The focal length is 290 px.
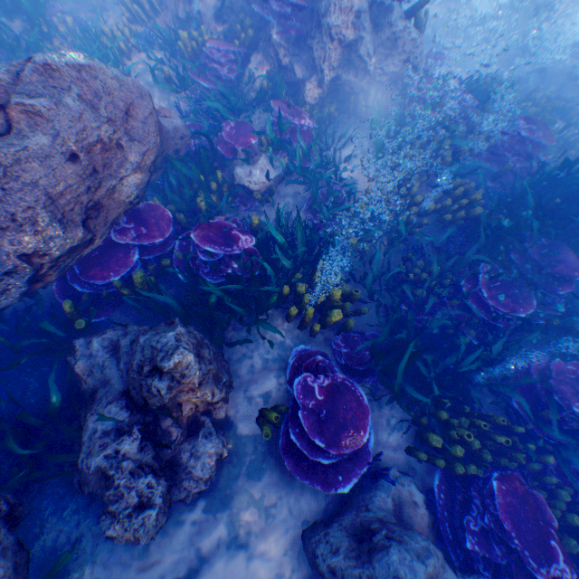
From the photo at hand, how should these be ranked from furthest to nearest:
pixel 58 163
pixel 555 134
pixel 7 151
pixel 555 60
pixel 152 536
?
1. pixel 555 60
2. pixel 555 134
3. pixel 58 163
4. pixel 7 151
5. pixel 152 536

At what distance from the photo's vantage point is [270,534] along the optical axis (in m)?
3.72

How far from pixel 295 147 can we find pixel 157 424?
5.98 metres

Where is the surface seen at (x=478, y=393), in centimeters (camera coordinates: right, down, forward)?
(336, 186, 515)

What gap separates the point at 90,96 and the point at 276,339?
420 cm

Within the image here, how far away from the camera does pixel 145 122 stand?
14.2 ft

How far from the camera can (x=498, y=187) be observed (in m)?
6.26

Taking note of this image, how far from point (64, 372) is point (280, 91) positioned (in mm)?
6709

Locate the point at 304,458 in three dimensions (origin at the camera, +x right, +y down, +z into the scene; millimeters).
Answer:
(198, 2236, 3836)

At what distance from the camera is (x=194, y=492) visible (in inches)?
132

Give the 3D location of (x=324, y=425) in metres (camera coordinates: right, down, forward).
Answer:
(0.44, 1.73, 3.69)

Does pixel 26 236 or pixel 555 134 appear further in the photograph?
pixel 555 134

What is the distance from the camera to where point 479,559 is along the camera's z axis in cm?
386

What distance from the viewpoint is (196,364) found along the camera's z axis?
2.92m

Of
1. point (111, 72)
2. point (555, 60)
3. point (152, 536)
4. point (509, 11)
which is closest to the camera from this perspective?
point (152, 536)

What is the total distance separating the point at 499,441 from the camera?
14.6 feet

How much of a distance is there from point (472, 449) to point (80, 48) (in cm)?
1174

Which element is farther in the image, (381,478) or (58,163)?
(381,478)

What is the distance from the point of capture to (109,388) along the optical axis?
10.7 ft

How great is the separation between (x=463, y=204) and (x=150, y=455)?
6.35m

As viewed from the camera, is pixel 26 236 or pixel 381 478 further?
pixel 381 478

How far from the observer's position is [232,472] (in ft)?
12.5

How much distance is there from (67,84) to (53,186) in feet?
4.29
